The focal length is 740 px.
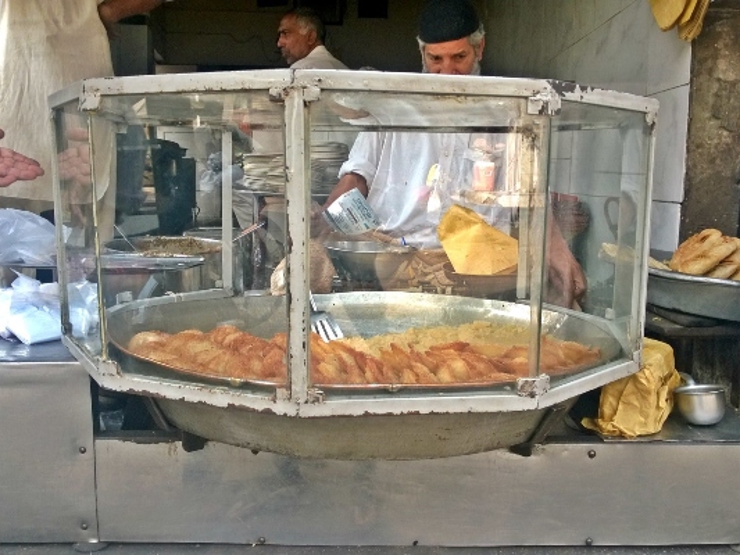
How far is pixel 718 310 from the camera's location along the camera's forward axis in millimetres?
2141

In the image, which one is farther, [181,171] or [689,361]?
[689,361]

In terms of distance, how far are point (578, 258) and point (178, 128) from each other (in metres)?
1.02

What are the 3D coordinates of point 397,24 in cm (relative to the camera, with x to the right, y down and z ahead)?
(27, -248, 728)

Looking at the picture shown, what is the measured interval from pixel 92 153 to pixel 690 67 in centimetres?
227

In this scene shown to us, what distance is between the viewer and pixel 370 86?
4.54 feet

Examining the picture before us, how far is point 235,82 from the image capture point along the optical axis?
1.40 meters

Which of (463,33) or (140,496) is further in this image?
(463,33)

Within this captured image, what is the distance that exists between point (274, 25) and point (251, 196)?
596 centimetres

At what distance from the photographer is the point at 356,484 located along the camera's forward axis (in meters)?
1.94

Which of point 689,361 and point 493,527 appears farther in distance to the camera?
point 689,361

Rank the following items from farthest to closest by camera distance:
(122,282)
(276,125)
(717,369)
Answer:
(717,369) > (122,282) > (276,125)

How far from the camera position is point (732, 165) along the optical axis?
289 centimetres

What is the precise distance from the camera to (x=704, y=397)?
2.03 metres

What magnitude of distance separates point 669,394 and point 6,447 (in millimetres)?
1788

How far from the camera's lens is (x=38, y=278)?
8.18 feet

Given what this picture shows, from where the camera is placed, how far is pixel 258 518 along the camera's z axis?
1967mm

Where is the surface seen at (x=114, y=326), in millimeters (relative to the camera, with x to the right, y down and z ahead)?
(-613, 118, 1768)

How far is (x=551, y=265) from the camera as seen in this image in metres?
1.69

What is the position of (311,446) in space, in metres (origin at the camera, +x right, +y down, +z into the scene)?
(-0.13, 0.37, 1.62)

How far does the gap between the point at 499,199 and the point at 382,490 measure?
81 centimetres

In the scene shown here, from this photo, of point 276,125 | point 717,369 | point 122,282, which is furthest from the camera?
point 717,369

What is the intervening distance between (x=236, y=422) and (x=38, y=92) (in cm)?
151
